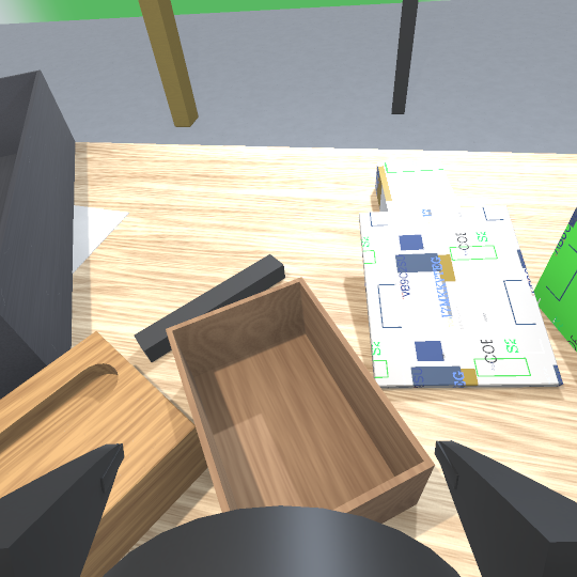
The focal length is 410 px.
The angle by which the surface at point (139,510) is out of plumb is 0°.
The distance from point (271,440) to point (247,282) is 11 cm.
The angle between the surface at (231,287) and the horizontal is 0°.
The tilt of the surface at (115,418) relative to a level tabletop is 0°.
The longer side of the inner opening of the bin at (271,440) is 11 cm.
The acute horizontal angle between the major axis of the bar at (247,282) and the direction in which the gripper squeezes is 38°.
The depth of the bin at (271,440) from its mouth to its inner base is 4 cm.
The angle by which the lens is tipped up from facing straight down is 44°.
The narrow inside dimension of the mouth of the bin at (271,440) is 7 cm.
